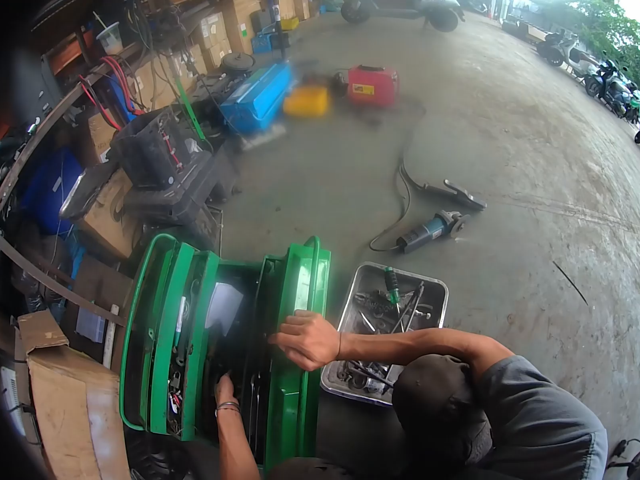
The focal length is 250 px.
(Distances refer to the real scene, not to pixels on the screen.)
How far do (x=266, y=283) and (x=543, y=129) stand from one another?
2033mm

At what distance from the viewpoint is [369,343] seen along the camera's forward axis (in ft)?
1.293

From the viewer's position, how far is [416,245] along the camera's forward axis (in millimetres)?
740

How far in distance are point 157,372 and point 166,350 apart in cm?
7.0

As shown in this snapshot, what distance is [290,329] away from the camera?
0.402 meters

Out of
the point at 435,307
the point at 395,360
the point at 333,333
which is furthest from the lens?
the point at 435,307

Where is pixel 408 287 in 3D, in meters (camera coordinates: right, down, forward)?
(0.255, 0.139, 0.676)

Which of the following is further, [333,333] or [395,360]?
[333,333]

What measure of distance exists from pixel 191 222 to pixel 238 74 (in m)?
1.478

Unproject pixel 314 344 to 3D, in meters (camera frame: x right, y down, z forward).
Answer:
(-0.012, 0.174, 0.385)

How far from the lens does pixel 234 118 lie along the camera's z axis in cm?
110.6

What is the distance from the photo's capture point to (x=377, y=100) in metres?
1.204

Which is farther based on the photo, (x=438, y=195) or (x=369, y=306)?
(x=438, y=195)

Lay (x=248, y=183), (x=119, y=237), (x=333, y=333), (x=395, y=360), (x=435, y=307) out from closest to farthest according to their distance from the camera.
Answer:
(x=395, y=360), (x=333, y=333), (x=435, y=307), (x=119, y=237), (x=248, y=183)

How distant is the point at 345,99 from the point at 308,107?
22.7 cm

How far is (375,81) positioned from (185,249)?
4.138 ft

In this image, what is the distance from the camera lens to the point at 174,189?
60.0 cm

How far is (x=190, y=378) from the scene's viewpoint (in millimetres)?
490

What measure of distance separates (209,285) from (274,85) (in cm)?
120.8

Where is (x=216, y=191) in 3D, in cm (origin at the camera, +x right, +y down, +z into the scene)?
(-41.9, -19.2, 92.1)

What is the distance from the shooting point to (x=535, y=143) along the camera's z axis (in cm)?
103.4

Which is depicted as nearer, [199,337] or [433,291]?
[199,337]

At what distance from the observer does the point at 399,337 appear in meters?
0.380
